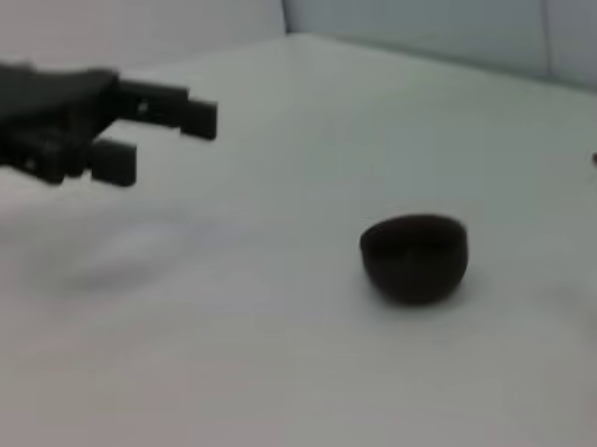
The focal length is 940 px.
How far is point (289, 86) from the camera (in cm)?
85.2
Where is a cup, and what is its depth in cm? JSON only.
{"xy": [412, 255], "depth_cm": 45.2}
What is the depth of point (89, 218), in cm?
59.0
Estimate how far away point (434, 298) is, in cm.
42.9
